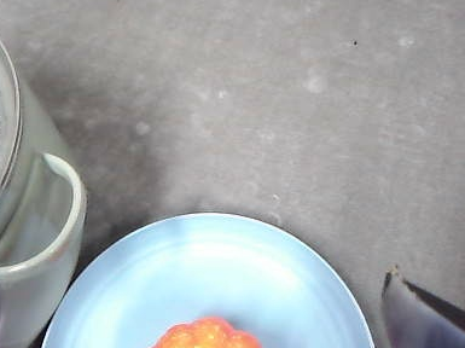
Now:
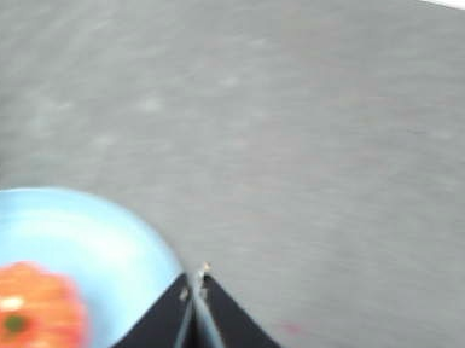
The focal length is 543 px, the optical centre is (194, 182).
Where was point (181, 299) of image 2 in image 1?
on the gripper
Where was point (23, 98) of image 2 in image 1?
[179, 89]
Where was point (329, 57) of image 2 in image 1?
out of view
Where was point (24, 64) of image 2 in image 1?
[176, 45]
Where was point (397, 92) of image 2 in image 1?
out of view
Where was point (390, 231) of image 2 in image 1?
out of view
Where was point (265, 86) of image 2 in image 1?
[450, 43]
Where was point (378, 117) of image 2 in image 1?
out of view
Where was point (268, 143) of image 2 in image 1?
[456, 125]
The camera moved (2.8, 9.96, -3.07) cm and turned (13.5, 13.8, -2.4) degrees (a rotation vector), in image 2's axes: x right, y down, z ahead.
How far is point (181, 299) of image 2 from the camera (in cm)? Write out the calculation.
Same point in image 1: it moves with the camera, so can't triangulate
Depth by eye ≈ 11.0 cm
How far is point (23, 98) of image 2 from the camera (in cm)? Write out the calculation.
Same point in image 1: (179, 89)
Lens distortion: small
Corrected for the turn = (179, 89) rotated by (-13.5, -13.8, 2.4) degrees = (46, 214)
Parallax in y = 214 - 98 = 116 px
Pixels from centre = 214 - 182 = 32 px
Depth = (focal length * move down - pixels from centre * move ahead) / parallax = (543 * 9.96 - 32 * (-3.07)) / 116 = (5408.28 - (-98.24)) / 116 = 5506.52 / 116 = 47.5 cm
